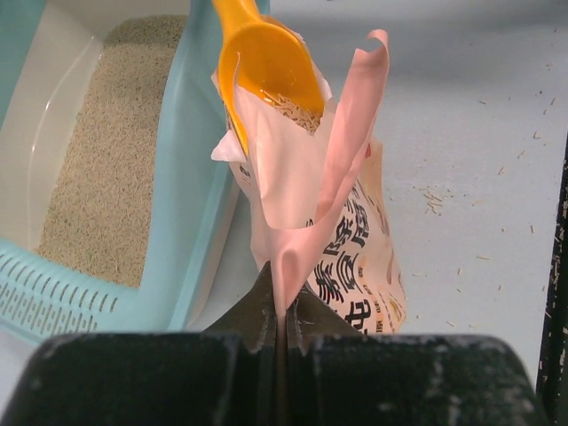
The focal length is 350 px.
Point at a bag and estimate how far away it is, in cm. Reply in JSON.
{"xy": [311, 184], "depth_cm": 11.4}
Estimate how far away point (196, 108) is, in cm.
30.7
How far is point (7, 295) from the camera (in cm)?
38.0
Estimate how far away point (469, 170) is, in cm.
36.6
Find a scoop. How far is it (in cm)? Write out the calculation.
Position in the image: (272, 59)
Endpoints: (219, 82), (304, 47)
Size in pixels = sqrt((304 - 219)^2 + (82 - 47)^2) = 92 px
Physical size: about 4.8 cm
Distance from the camera = focal length * physical size / size in pixels = 350 * 4.8 / 92 = 18.3 cm
